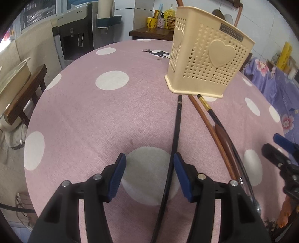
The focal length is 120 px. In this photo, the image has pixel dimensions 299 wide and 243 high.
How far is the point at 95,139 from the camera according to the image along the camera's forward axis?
135 mm

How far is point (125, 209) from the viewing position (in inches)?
3.70

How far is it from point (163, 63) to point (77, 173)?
296 millimetres

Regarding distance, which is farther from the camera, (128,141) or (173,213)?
(128,141)

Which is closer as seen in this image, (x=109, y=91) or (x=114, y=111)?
(x=114, y=111)

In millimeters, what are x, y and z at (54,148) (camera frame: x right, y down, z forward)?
(-135, 32, 117)

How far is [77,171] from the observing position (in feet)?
0.356

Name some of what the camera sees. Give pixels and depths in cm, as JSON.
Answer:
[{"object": "black chopstick", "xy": [174, 141], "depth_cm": 14.5}, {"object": "pink dotted worktop", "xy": [78, 116], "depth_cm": 15.2}]

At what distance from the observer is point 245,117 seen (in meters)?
0.194

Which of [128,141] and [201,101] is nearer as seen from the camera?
[128,141]

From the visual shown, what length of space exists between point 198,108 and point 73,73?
0.293 meters

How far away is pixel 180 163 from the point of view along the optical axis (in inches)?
3.82

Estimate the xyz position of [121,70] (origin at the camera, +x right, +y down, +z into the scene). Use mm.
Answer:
(-63, -123, 229)

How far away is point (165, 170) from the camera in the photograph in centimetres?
12.3

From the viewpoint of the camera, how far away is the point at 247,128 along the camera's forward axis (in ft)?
0.579

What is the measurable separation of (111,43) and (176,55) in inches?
32.20

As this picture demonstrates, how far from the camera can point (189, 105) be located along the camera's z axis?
18.6 centimetres

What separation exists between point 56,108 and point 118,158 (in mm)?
159
